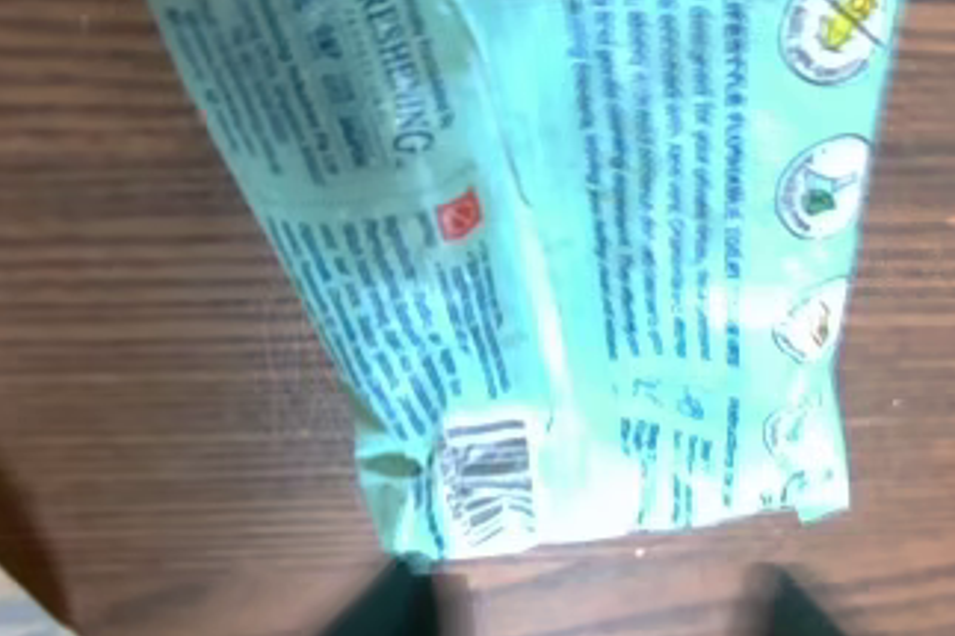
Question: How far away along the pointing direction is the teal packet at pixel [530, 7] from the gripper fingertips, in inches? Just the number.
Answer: 0.8

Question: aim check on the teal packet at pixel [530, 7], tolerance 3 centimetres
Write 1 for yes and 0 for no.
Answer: 0

